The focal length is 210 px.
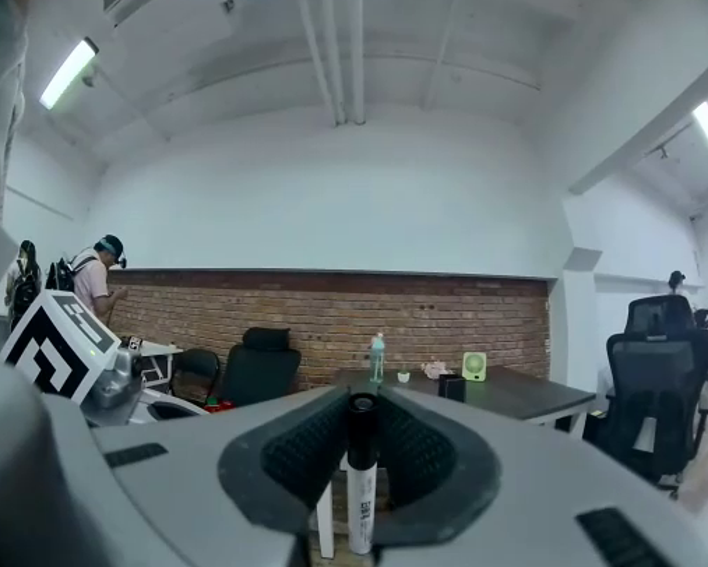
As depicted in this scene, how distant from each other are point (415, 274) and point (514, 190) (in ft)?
3.819

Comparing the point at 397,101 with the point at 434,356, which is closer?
the point at 434,356

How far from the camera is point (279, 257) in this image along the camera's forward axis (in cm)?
142.9

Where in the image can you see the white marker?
(360, 495)

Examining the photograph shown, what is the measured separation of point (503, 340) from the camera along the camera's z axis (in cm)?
134.8

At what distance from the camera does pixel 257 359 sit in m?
1.261

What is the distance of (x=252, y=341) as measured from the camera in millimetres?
1329

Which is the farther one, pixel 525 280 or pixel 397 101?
pixel 397 101

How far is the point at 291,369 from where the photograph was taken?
1.202 metres

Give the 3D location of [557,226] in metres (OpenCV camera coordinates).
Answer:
(1.631, -0.470, 1.240)

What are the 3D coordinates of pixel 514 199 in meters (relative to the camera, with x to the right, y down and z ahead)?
(1.319, -0.713, 1.405)

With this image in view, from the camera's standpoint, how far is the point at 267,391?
1.107 metres

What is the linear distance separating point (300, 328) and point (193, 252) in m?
1.090

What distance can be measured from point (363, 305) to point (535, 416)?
1.161 meters

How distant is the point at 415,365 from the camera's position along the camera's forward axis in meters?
1.369

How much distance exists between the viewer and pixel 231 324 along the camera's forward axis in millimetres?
1513

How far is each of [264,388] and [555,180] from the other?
2707 mm
